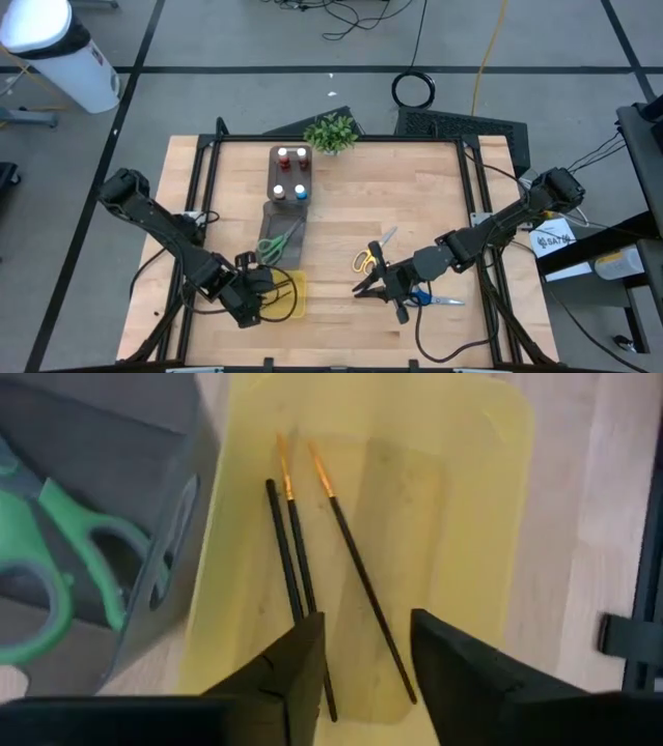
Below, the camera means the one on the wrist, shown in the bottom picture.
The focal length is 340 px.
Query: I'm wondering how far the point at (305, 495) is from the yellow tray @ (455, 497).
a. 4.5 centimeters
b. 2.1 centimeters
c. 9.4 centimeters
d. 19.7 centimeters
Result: c
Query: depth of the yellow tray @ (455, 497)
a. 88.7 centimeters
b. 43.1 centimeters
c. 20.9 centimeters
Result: c
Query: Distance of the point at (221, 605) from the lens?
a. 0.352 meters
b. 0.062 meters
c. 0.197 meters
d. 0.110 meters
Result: c
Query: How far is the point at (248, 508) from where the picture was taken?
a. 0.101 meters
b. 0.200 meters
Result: b
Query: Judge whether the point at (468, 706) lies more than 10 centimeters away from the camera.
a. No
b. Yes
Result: a
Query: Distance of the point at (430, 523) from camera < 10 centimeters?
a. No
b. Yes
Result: a
